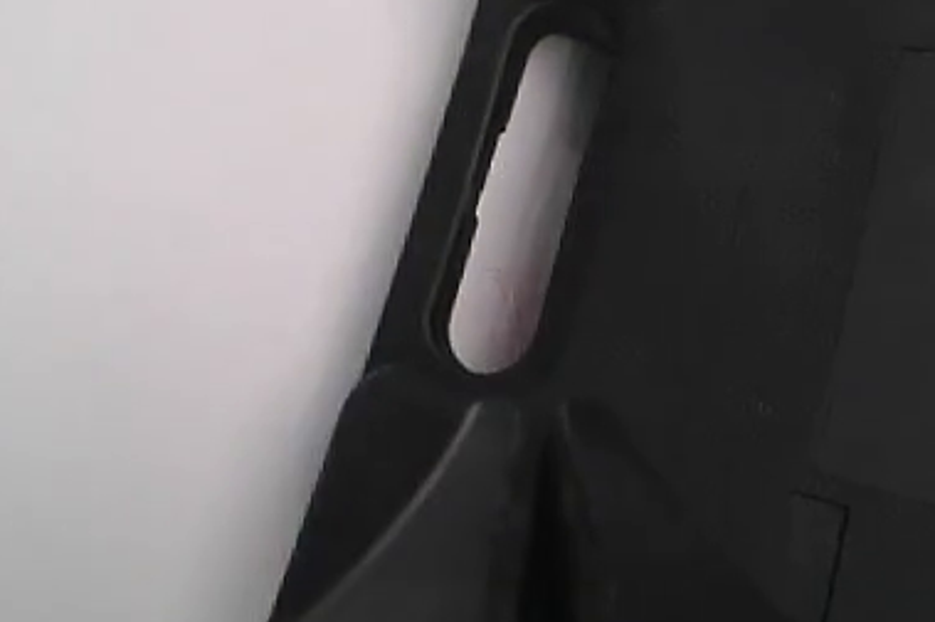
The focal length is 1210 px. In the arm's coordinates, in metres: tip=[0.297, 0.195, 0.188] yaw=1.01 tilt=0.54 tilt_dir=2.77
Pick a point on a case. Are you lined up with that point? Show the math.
Case: at (872, 117)
Going straight down, the gripper lands at: (587, 492)
Offset right in the picture ≈ 0.063 m
Offset up in the picture ≈ 0.084 m
Picture right, in the arm's axes = (cos(yaw), sin(yaw)) = (cos(1.01), sin(1.01)) = (0.532, 0.847)
Picture up, in the arm's axes = (-sin(yaw), cos(yaw)) = (-0.847, 0.532)
Move = offset right · picture right + offset up · picture up = 0.063 · (0.532, 0.847) + 0.084 · (-0.847, 0.532) = (-0.038, 0.098) m
New position = tip + move = (0.297, 0.195) + (-0.038, 0.098) = (0.259, 0.293) m
Length of the move = √((-0.038)² + 0.098²) = 0.105 m
Lined up (within 0.02 m)? 0.105 ≥ 0.02, so no
